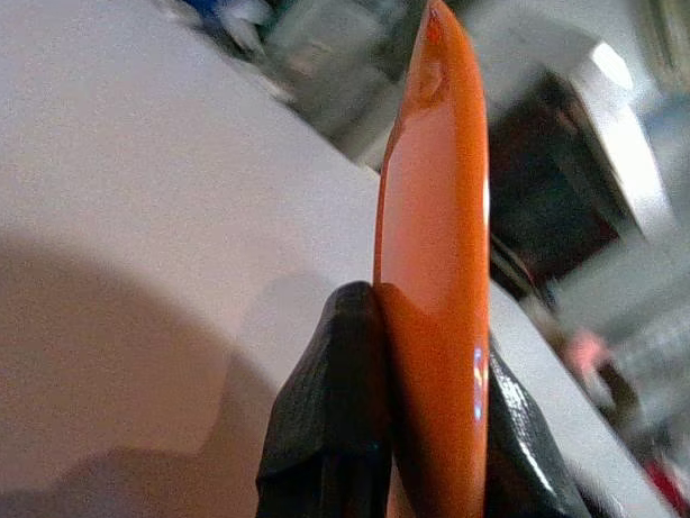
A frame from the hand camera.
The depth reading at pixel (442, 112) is 6.9 centimetres.
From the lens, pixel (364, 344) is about 7.0 centimetres away.
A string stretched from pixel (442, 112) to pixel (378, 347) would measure 3.7 centimetres.
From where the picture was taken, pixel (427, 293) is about 6.5 centimetres away.
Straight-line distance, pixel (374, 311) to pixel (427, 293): 1.7 centimetres.
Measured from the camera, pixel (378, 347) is 7.1 centimetres away.
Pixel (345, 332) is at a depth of 7.2 centimetres.
